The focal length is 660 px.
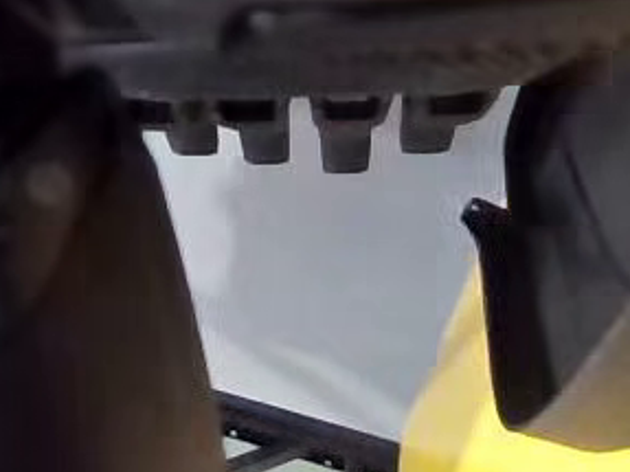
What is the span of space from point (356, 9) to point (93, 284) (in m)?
0.033

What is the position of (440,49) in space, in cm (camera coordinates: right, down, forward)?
(1.2, -1.8, 6.4)

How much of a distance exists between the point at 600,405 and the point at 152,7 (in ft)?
0.577

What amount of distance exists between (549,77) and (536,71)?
151mm

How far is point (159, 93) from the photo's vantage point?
0.228ft

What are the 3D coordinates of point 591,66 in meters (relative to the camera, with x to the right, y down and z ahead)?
(0.075, -0.047, 0.191)

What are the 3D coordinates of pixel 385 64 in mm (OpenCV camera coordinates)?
(7, -17, 66)

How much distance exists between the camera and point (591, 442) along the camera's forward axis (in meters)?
0.205

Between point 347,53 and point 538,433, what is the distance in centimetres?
17.8

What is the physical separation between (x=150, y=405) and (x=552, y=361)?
0.602 ft

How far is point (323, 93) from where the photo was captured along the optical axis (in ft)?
0.236

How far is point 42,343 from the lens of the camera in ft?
0.171

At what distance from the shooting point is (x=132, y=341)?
62 mm

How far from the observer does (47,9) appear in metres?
0.053

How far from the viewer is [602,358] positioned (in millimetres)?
182

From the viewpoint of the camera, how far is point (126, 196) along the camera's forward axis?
0.198 ft

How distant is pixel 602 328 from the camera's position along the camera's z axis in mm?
201
